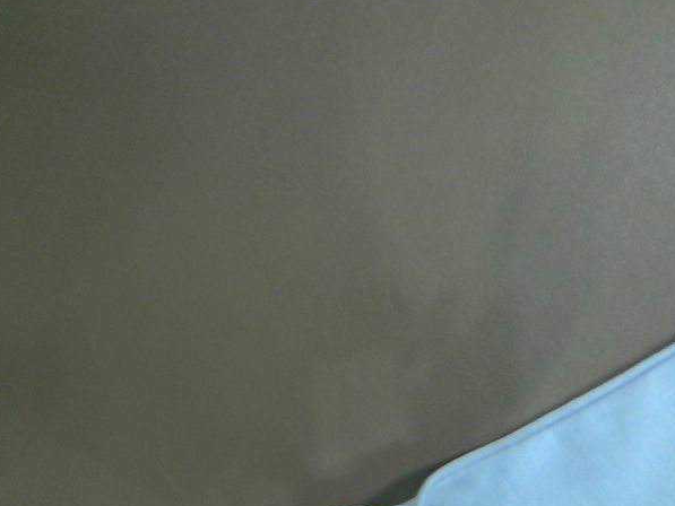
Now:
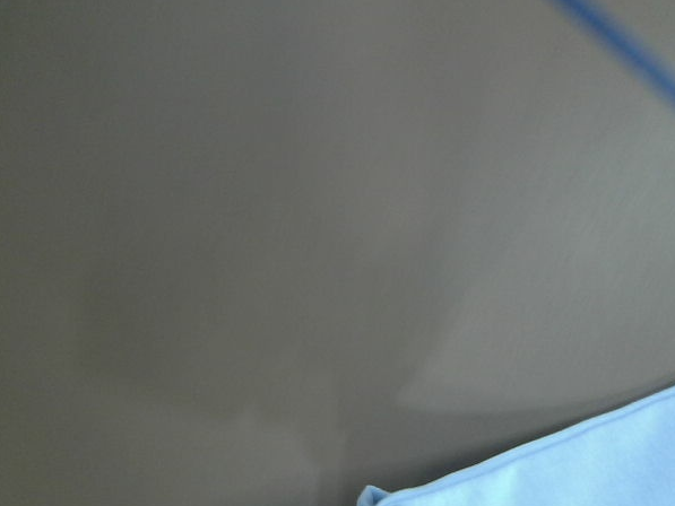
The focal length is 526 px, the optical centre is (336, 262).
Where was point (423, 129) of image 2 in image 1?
out of view
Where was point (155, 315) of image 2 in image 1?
[262, 20]
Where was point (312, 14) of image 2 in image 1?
out of view
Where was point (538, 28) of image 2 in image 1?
out of view
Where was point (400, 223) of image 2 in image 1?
out of view
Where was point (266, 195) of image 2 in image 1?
out of view
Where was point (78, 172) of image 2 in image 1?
out of view
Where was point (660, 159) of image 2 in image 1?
out of view
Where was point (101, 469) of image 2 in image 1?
[208, 192]
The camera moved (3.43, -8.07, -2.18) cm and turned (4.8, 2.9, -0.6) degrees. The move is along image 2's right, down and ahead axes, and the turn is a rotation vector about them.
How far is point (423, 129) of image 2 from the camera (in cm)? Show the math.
In image 1: out of view, so can't triangulate
Depth by eye ≈ 20.4 cm
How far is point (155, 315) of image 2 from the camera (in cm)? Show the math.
In image 1: (262, 20)
Lens distortion: small
With the camera's turn undone = (262, 20) rotated by (-4.8, -2.9, 0.6) degrees = (240, 69)
Parallax in y = 69 - 315 = -246 px
Pixels from centre = 69 - 262 = -193 px
Depth = (focal length × move down - pixels from centre × move ahead) / parallax = (526 × (-8.07) - (-193) × (-2.18)) / (-246) = (-4244.82 - 420.74) / (-246) = -4665.56 / (-246) = 19.0 cm
